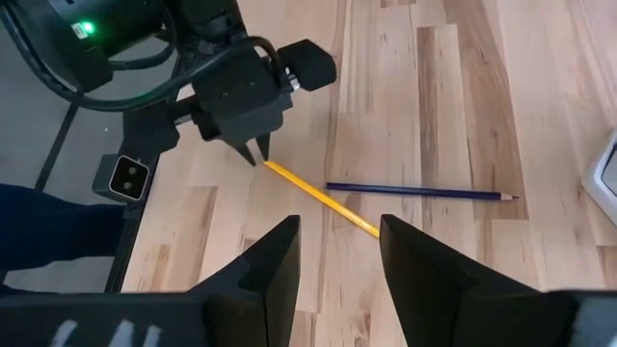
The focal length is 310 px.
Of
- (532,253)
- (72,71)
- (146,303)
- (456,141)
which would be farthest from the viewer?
(456,141)

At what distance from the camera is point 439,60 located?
351mm

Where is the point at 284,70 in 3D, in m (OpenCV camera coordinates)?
(-0.021, -0.075, 0.227)

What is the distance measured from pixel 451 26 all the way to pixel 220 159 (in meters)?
0.314

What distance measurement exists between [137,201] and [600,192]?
0.451m

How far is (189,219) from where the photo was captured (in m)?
0.353

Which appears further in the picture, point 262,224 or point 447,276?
point 262,224

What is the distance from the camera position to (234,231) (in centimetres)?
33.4

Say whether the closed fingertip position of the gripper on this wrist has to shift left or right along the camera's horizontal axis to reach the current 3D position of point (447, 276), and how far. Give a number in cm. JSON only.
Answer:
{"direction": "right", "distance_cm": 1.7}

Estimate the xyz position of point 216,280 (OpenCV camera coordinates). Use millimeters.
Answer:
(-19, 21, 61)

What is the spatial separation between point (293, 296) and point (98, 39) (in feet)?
0.532

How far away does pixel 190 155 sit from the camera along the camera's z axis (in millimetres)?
387

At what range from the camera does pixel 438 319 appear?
6.7 centimetres

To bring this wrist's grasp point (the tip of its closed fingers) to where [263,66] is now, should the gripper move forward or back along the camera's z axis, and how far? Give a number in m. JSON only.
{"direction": "forward", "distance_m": 0.107}

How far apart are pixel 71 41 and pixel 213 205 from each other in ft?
0.731

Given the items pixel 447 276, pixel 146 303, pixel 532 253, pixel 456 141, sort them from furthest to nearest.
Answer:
pixel 456 141, pixel 532 253, pixel 447 276, pixel 146 303

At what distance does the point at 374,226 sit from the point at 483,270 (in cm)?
23.3

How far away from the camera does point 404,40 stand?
1.223ft

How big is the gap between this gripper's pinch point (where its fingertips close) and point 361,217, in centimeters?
20.1

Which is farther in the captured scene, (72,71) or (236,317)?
(72,71)

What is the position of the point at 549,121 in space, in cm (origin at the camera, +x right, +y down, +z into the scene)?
(22.5, -5.0, 29.6)

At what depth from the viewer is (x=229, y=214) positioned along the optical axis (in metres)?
0.342

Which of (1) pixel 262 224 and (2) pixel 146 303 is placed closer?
(2) pixel 146 303

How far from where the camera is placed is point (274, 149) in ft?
1.180

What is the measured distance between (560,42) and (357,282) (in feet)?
1.058

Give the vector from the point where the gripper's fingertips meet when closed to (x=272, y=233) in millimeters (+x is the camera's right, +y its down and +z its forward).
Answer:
(-22, -2, -22)

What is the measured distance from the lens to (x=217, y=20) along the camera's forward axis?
18.4cm
